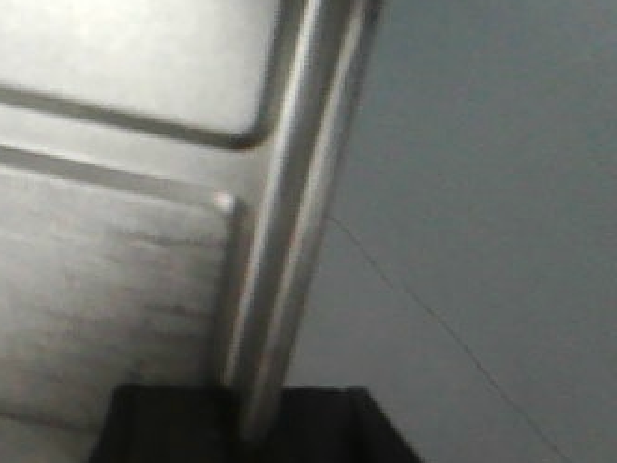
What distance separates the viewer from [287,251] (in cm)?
11.2

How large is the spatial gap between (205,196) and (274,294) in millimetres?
15

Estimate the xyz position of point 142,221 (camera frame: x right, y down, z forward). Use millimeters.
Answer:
(-21, -1, 114)

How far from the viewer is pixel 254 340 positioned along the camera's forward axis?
0.375 ft

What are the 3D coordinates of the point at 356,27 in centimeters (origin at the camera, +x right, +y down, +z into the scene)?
(0.5, -2.3, 10.3)

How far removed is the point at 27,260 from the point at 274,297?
33 millimetres

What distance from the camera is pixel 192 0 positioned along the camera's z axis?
0.341 ft

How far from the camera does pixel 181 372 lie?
0.400 feet

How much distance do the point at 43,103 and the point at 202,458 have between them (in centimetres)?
4.6

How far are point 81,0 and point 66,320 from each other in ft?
0.137

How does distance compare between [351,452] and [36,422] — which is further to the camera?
[36,422]

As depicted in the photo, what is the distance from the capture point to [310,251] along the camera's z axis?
11.2cm

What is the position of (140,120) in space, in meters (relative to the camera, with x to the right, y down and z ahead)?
(-0.020, -0.013, 0.109)

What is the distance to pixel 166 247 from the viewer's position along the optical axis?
115 millimetres

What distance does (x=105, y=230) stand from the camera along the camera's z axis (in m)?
0.115

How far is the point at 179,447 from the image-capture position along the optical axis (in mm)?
96

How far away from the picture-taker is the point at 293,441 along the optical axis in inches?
3.91

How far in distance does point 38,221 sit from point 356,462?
0.164ft

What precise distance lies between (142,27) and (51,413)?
5.5 cm
